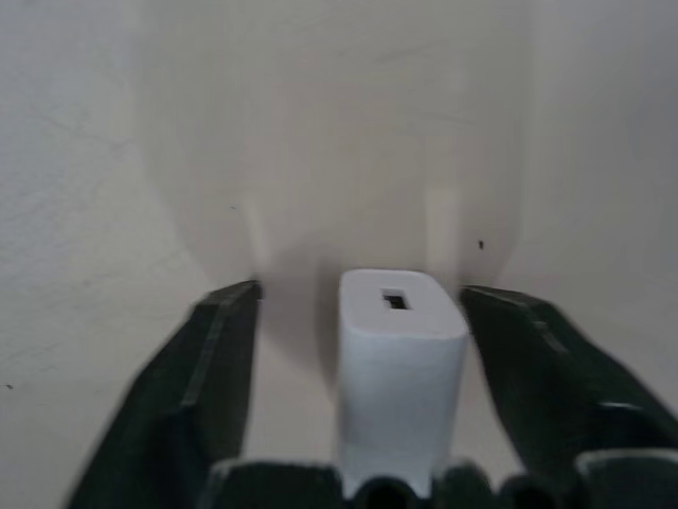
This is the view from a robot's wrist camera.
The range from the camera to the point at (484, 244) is 10.5 cm.
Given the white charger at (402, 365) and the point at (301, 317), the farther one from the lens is the point at (301, 317).
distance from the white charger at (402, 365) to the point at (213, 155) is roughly 6.3 cm
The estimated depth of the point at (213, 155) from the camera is 9.8 cm.
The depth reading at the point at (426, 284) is 9.1 cm.
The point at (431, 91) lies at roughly 9.4 cm from the camera.
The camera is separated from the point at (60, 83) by 9.2 cm.
